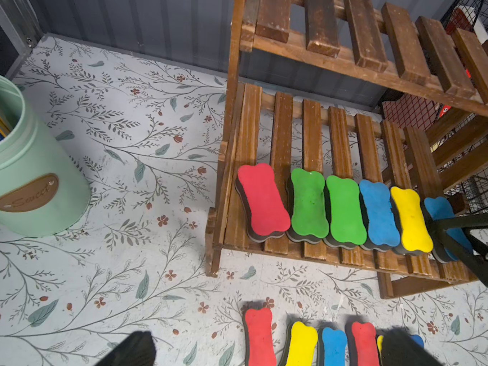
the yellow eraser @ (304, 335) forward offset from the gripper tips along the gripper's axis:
15.7 centimetres
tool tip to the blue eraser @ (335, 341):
29.0 centimetres
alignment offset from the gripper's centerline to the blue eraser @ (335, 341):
9.9 centimetres to the right, 22.2 centimetres down
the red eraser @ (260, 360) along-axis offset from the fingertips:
12.7 centimetres
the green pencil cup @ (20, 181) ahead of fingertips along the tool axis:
16.4 centimetres
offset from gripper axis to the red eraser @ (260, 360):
0.4 centimetres to the left, 21.3 centimetres down
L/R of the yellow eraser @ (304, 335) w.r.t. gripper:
right
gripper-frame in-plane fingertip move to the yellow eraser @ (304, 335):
5.4 centimetres to the right, 20.9 centimetres down
